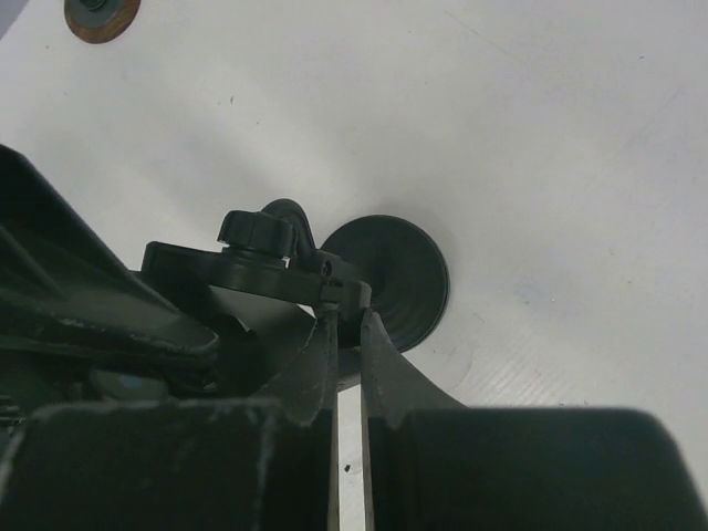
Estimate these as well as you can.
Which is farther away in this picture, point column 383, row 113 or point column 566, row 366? point column 383, row 113
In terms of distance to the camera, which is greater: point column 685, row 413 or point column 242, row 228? point column 685, row 413
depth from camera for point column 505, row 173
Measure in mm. 340 mm
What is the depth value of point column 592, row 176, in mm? 325 mm
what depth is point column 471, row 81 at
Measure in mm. 354 mm
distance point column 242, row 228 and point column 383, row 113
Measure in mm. 267 mm
